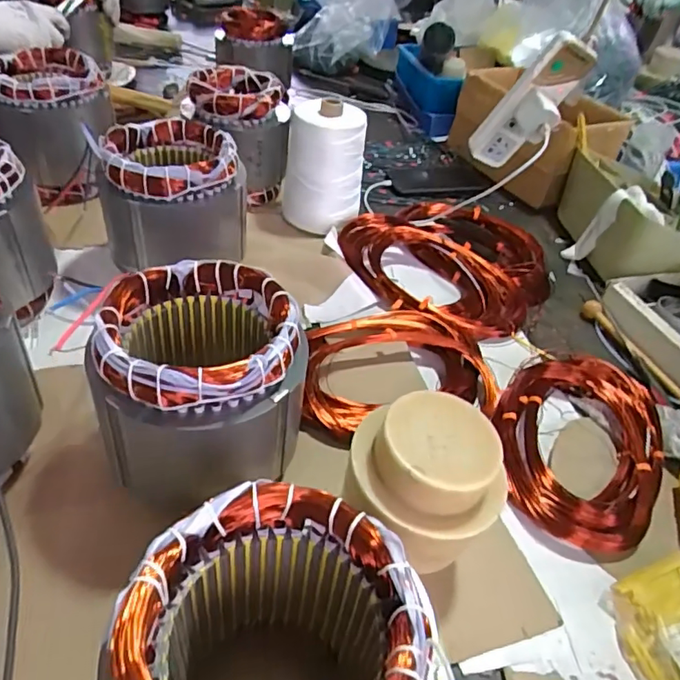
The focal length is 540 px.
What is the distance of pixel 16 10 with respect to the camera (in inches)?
35.74

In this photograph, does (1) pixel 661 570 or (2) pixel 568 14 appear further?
(2) pixel 568 14

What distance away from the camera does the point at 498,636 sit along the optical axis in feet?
1.326

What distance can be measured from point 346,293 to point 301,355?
298 millimetres

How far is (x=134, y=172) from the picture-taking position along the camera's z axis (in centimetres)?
54.3

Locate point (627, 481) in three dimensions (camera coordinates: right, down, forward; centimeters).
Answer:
(27.0, 13.3, 50.9)

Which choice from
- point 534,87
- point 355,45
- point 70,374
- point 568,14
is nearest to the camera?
point 70,374

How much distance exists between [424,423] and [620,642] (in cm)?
22.9

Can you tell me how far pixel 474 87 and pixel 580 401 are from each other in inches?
28.17

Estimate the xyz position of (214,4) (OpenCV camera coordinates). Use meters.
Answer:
(-0.392, -1.045, 1.690)

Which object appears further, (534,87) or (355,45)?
(355,45)

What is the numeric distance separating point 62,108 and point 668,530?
2.773 ft

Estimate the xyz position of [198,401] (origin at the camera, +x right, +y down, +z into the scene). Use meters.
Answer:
(-0.090, 0.039, 0.346)

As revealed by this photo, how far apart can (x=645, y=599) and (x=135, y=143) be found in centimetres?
68.1

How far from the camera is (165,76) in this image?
130.2 centimetres

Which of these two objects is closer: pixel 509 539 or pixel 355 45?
pixel 509 539

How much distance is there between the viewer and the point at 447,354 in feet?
2.017

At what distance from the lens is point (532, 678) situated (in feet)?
1.242

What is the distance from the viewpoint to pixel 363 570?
28.5 cm

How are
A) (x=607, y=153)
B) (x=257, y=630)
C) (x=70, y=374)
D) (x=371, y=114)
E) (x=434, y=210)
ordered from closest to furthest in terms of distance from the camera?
(x=257, y=630) → (x=70, y=374) → (x=434, y=210) → (x=607, y=153) → (x=371, y=114)

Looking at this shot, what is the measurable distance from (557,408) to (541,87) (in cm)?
40.0

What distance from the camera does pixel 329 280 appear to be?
0.692 m

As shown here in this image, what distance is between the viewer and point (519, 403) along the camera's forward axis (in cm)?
57.7
